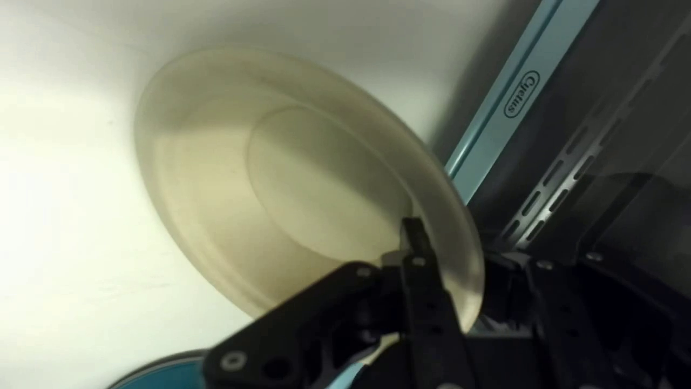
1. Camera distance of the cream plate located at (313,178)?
18.5 cm
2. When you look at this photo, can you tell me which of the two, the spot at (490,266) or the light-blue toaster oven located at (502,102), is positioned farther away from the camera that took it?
the light-blue toaster oven located at (502,102)
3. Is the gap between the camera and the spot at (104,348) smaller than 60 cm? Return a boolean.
true
